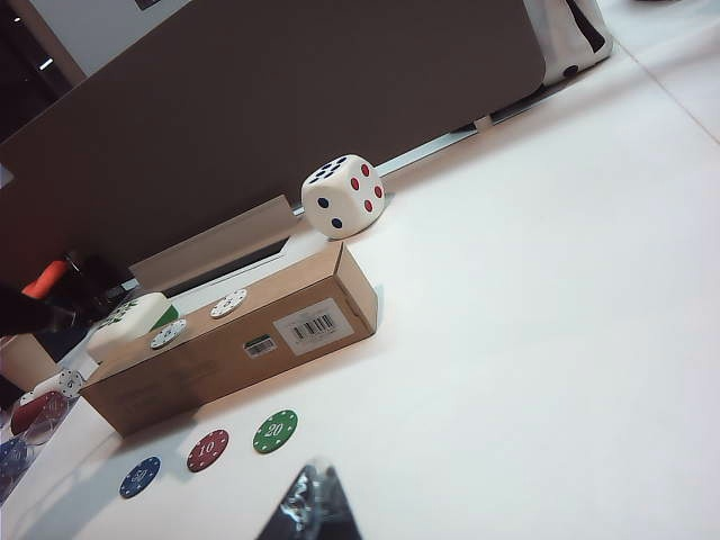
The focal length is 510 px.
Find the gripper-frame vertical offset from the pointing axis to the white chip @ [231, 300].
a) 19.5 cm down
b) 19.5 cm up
a)
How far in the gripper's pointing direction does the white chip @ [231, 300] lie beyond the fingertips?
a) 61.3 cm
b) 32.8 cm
b)
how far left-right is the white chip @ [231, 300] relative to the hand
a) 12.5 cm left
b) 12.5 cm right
a)
